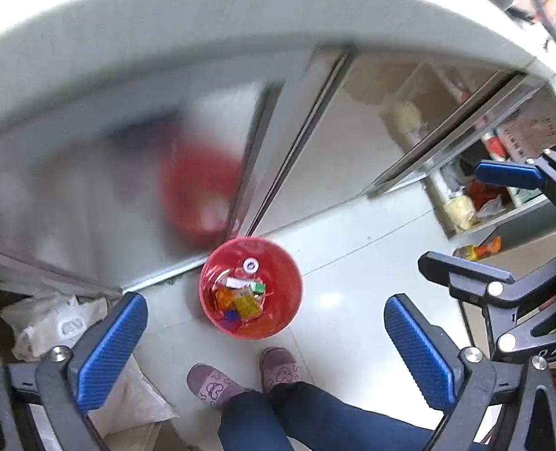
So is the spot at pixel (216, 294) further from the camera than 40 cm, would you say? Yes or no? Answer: Yes
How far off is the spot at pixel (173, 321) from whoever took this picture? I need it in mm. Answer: It's about 669 mm away.
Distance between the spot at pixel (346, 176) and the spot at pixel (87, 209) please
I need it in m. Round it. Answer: approx 0.47 m
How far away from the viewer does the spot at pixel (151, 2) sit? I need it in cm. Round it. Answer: Somewhere near 6 cm.
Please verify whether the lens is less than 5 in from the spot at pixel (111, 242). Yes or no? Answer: No
